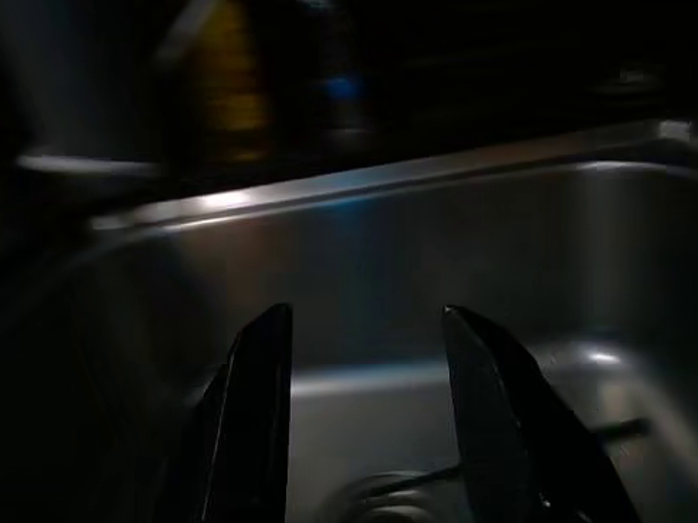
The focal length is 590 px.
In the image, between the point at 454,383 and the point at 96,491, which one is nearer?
the point at 454,383

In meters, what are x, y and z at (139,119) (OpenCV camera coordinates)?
(-0.191, -0.130, 0.517)

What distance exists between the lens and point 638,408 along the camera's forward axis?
0.46m

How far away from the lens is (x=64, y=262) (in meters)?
0.49

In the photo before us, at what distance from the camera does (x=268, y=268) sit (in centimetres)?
52.6

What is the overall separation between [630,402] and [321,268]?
0.886 ft

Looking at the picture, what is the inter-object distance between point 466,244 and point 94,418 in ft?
1.13

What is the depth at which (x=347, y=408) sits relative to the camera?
1.740 feet

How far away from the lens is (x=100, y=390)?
0.49 metres

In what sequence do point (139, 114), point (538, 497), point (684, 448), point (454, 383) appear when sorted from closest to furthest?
1. point (538, 497)
2. point (454, 383)
3. point (684, 448)
4. point (139, 114)

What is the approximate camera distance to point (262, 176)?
526mm

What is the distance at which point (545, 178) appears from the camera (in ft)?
1.54

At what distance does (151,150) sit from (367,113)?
202mm

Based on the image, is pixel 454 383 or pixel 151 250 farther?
pixel 151 250

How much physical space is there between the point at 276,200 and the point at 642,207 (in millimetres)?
292

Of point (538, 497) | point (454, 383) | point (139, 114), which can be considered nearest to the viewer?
point (538, 497)

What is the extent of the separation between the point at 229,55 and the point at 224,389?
497 mm

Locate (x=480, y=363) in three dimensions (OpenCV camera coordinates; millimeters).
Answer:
(21, 16, 94)

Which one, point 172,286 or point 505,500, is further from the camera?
point 172,286

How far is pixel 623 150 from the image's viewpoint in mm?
460

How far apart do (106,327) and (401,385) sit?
26.6cm

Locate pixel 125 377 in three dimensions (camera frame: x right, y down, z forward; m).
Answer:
(-0.200, 0.104, 0.515)

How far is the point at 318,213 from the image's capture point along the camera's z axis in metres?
0.51
